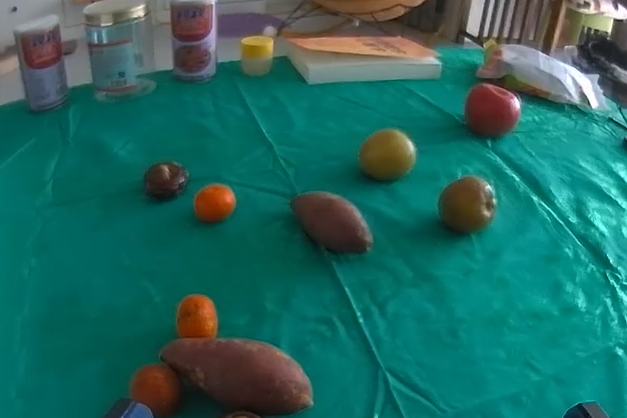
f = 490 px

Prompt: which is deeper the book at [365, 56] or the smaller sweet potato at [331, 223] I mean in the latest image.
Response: the book

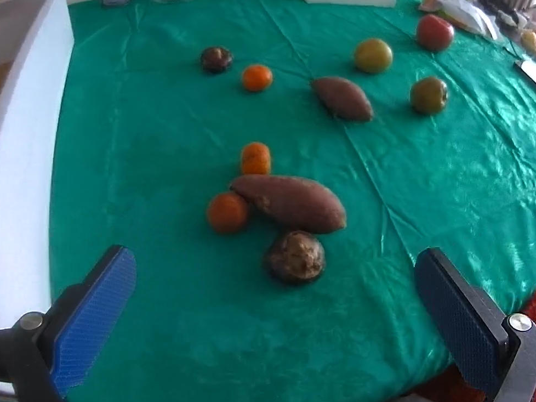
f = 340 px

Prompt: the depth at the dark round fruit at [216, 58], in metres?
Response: around 0.400 m

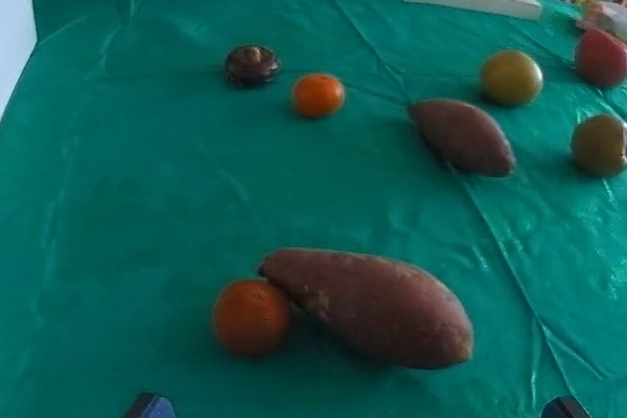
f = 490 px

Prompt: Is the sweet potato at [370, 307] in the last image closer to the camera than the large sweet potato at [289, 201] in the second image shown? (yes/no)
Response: yes

